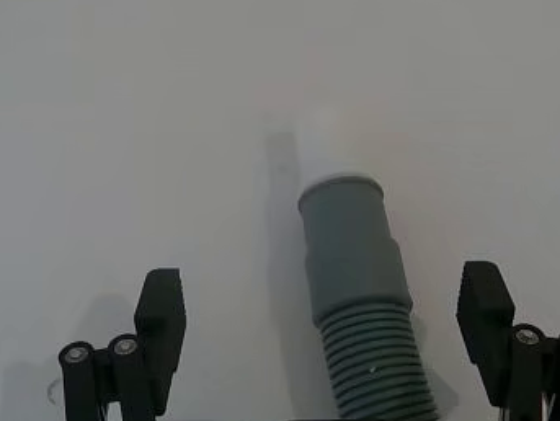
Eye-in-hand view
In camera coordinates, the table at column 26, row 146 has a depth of 0.219 m.
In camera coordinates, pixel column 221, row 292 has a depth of 0.193 m.
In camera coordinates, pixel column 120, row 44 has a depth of 0.237 m.
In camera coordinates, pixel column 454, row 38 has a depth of 0.222 m.
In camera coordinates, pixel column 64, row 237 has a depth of 0.202 m.
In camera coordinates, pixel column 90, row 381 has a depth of 0.136 m.
